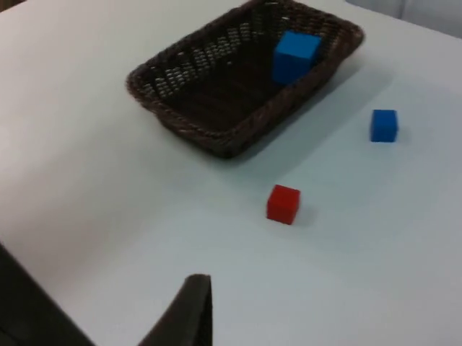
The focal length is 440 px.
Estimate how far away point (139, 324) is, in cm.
40.9
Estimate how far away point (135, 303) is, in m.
0.424
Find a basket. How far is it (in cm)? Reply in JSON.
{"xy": [181, 126], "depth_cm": 50.0}
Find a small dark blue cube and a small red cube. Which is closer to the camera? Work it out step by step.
Small dark blue cube: at (382, 125), depth ~ 52.8 cm
Small red cube: at (283, 204), depth ~ 45.3 cm
Compare the depths: 45.3 < 52.8
Closer to the camera: small red cube
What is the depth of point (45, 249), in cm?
47.4
